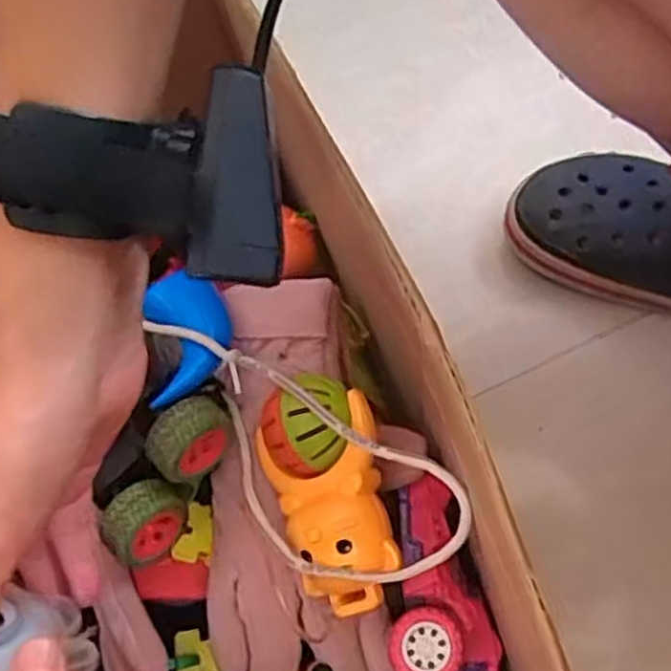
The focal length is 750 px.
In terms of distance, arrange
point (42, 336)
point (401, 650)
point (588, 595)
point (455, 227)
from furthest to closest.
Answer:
1. point (455, 227)
2. point (588, 595)
3. point (401, 650)
4. point (42, 336)

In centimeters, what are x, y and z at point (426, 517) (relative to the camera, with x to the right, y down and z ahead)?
(4.7, 9.2, 37.6)

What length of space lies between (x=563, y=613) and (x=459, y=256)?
25.3 cm

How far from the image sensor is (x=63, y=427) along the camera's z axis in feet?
0.799

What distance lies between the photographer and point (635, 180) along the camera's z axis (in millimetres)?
513

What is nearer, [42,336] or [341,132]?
[42,336]

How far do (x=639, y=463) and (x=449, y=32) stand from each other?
0.374m

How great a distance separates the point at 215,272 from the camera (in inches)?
9.84

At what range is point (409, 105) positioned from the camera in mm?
623

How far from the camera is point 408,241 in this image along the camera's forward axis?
21.84 inches

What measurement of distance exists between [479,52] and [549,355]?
275mm

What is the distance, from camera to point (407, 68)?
2.018 feet

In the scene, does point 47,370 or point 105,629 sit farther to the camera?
point 105,629

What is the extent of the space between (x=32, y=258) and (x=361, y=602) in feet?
0.692

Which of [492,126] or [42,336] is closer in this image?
[42,336]

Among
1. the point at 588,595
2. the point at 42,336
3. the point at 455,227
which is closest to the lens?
the point at 42,336

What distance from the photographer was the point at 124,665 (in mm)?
357

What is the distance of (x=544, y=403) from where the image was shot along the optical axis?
507mm

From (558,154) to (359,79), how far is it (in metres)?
0.173

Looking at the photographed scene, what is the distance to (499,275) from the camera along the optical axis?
20.93 inches

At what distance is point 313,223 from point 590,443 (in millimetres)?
240

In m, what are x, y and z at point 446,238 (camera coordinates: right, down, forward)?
(0.085, -0.073, 0.551)

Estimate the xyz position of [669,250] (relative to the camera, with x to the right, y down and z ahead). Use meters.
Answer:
(0.223, -0.057, 0.478)
